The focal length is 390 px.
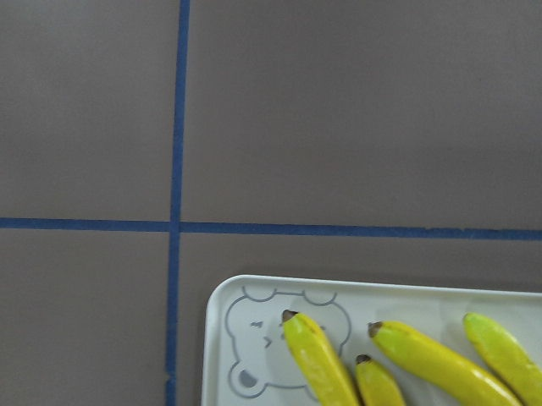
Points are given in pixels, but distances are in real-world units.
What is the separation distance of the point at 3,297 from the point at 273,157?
28.6 centimetres

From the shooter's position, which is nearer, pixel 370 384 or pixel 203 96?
pixel 370 384

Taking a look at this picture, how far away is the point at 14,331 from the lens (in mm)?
363

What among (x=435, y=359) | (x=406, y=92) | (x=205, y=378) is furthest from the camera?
(x=406, y=92)

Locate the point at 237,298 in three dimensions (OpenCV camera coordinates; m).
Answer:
(-0.031, 0.085, 0.361)

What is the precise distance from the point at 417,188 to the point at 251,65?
200mm

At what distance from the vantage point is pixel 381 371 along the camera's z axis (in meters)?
0.330

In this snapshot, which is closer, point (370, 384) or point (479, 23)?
point (370, 384)

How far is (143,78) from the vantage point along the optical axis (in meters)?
0.388

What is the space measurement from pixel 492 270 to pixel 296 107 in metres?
0.238

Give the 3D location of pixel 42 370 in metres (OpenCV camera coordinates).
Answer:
(-0.209, 0.151, 0.359)

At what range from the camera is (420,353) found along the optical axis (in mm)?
322

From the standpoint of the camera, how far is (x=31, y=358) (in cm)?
36.0

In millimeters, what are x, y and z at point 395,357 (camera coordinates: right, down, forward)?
(102, 125, 324)

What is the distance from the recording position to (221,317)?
35.9 centimetres

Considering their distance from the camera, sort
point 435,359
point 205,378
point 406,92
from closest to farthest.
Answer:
point 435,359 < point 205,378 < point 406,92

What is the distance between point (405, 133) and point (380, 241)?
10.7cm

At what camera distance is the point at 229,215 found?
14.64 inches

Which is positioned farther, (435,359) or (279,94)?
(279,94)

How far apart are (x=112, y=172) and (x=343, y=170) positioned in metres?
0.221

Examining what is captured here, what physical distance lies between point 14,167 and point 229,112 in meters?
0.215

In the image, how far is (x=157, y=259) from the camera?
368 millimetres

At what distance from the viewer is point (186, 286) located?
36.5 cm
